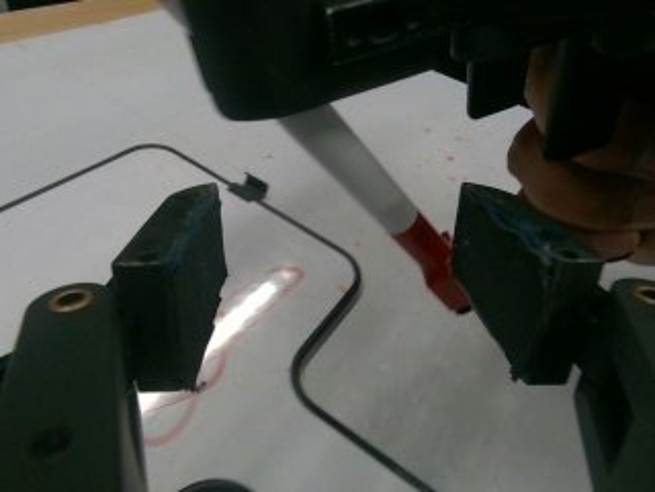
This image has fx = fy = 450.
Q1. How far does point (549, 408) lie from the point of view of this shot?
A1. about 20.1 cm

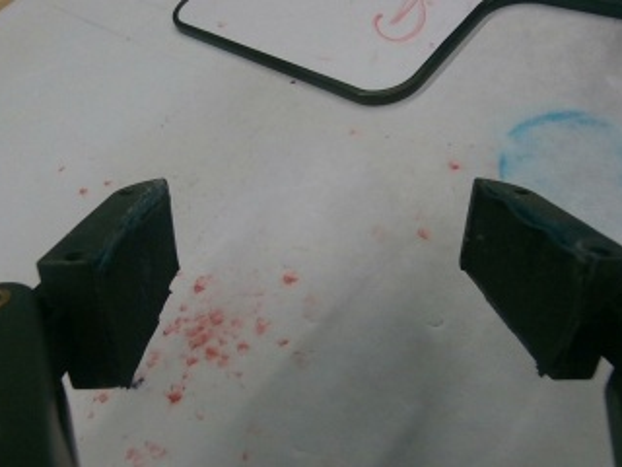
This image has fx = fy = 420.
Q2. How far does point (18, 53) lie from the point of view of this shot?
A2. about 26.9 cm

